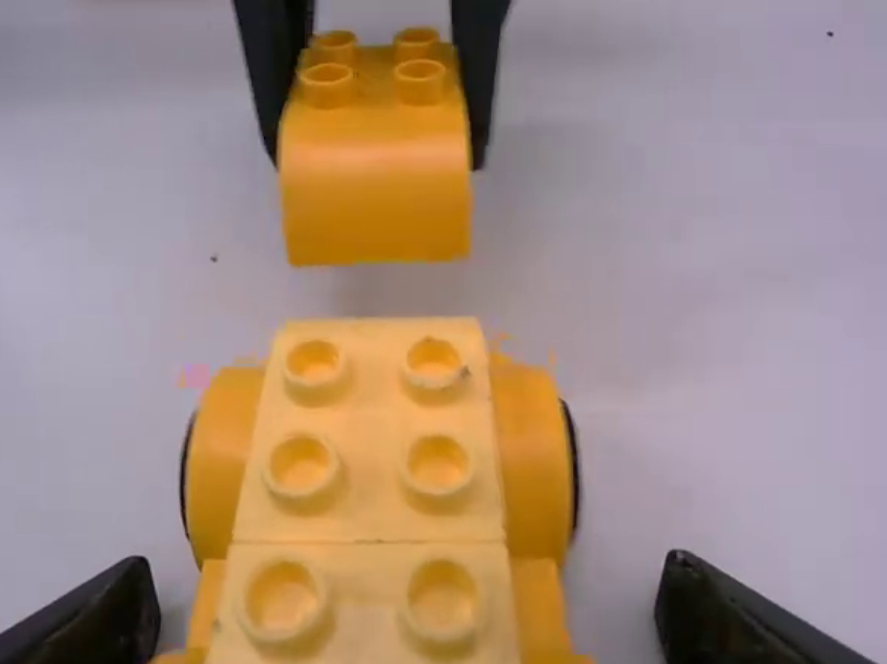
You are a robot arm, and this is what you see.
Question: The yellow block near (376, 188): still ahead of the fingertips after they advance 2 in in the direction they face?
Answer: nope

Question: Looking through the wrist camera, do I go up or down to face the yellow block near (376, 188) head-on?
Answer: up

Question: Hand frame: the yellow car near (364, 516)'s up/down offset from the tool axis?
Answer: up 1.1 in

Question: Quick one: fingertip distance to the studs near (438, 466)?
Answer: 1.2 in

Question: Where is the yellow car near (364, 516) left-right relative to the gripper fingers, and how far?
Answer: left 0.2 in

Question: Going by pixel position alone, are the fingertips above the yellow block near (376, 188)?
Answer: nope

